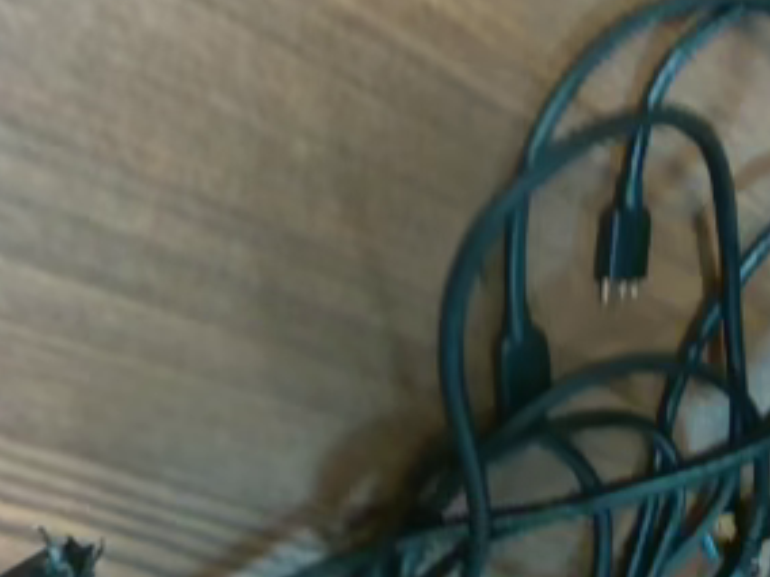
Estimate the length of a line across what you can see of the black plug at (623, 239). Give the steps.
Physical size ~ 2.7 cm
Opposite edges: (617, 295), (628, 206)
Size in the image = sqrt((628 - 617)**2 + (295 - 206)**2) = 90 px
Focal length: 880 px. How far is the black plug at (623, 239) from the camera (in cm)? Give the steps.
Depth = focal length * physical size / size in the image = 880 * 2.7 / 90 = 26.4 cm
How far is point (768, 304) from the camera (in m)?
0.289
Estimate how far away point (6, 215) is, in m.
0.182
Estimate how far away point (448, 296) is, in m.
0.233
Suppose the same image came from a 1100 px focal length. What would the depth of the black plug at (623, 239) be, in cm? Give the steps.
Depth = focal length * physical size / size in the image = 1100 * 2.7 / 90 = 33.0 cm
